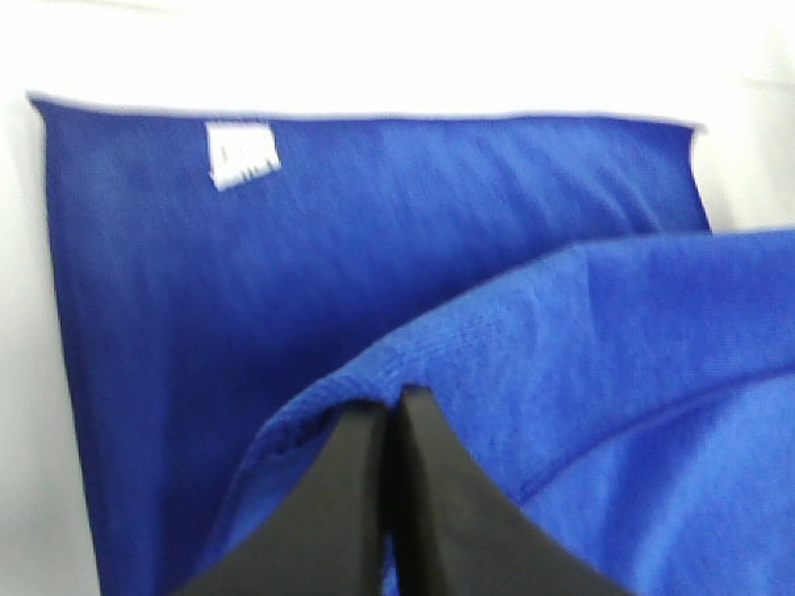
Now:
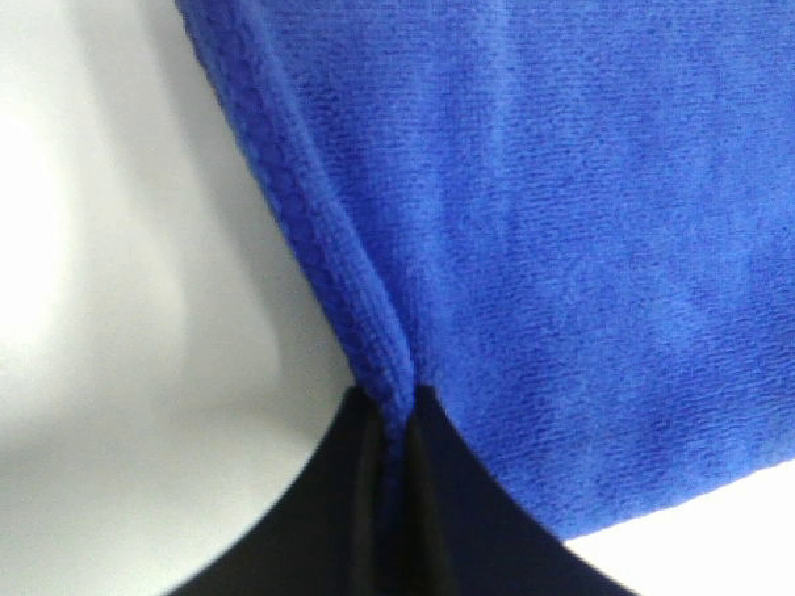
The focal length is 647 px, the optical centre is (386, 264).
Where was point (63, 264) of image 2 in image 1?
out of view
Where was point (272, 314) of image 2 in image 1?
out of view
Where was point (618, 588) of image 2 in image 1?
on the gripper
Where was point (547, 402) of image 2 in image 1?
out of view
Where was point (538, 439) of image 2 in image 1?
out of view
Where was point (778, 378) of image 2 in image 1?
out of view
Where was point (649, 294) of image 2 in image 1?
out of view
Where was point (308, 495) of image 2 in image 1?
on the gripper
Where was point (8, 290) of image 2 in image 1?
out of view
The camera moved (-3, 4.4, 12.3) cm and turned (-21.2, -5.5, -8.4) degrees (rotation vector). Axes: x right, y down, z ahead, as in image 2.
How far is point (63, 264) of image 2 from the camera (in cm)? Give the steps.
Same point in image 1: out of view, so can't triangulate
Depth by eye ≈ 11.2 cm
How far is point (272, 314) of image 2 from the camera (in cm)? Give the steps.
Same point in image 1: out of view, so can't triangulate
Depth by eye ≈ 12.6 cm
